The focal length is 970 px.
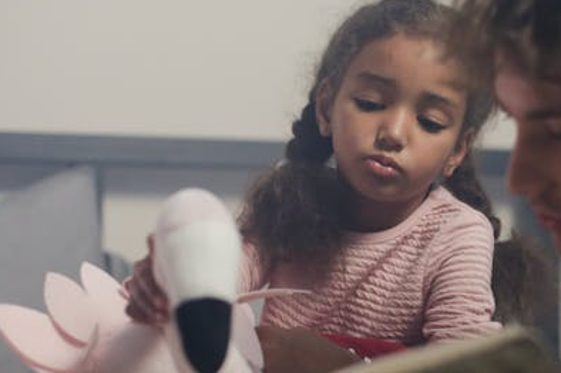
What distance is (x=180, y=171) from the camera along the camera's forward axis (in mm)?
1743

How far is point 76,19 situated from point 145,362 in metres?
0.97

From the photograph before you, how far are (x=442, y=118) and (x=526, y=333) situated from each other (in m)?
0.71

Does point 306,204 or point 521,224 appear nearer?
point 306,204

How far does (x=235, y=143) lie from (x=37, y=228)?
14.6 inches

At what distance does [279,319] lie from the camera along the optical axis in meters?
1.28

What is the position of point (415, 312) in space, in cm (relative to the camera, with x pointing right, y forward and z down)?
(17, 123, 16)

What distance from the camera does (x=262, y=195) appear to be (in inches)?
54.9

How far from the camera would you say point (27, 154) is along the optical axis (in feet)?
5.29

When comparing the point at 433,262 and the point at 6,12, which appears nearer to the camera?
the point at 433,262

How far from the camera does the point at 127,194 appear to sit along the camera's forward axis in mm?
1723

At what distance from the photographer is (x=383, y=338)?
48.3 inches

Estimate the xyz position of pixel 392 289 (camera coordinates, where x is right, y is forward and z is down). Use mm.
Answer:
(144, 1235, 133)

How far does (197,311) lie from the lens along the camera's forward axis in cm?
72

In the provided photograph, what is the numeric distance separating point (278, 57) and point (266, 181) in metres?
0.43

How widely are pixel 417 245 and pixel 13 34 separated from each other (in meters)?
0.82

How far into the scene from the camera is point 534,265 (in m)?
1.43

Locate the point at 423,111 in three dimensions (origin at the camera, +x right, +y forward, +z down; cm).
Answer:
(18, 121, -9)

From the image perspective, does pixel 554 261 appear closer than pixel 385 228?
No

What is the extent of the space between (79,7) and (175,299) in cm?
106

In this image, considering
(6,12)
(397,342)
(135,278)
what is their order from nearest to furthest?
(135,278) → (397,342) → (6,12)

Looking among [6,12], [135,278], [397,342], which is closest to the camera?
[135,278]

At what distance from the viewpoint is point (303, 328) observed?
1.14 meters
